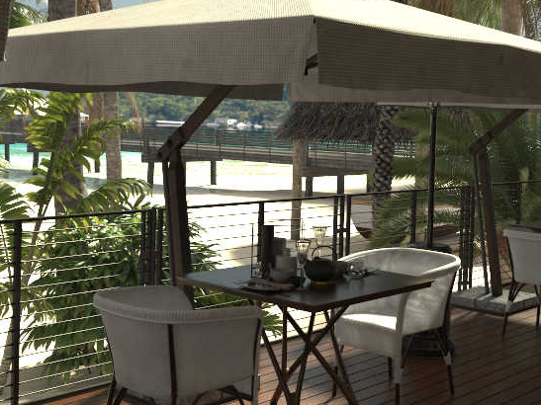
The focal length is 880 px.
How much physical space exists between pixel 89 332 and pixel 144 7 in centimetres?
694

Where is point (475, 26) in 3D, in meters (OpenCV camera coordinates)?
(1.01, -0.87, 4.25)

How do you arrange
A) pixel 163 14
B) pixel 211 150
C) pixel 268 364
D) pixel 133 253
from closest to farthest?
pixel 163 14
pixel 268 364
pixel 133 253
pixel 211 150

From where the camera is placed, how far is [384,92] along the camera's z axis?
5441mm

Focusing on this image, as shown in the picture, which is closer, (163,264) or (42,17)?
(163,264)

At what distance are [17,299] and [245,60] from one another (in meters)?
2.33

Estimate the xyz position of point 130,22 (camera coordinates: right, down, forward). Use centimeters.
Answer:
(-56, -72, 350)

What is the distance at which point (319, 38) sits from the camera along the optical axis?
2.69m

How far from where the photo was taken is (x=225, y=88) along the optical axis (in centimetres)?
468

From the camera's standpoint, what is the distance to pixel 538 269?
20.1ft

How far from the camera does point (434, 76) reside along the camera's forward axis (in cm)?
315

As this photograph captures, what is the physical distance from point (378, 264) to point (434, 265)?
1.11 ft

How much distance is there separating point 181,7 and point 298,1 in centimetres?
77

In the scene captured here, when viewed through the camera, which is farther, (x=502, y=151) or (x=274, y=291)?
(x=502, y=151)

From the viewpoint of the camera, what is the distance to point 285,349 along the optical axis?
4505 millimetres

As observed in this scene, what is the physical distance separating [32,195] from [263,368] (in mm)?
5893

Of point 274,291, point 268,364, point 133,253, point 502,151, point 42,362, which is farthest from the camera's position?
point 502,151

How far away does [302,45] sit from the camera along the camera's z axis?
8.86ft

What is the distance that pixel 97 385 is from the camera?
16.5 ft

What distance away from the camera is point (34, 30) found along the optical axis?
4.06 m

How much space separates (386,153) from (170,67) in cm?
1111

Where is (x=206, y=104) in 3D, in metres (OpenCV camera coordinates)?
(-0.35, -0.54, 4.80)

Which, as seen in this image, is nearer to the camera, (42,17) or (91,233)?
(91,233)
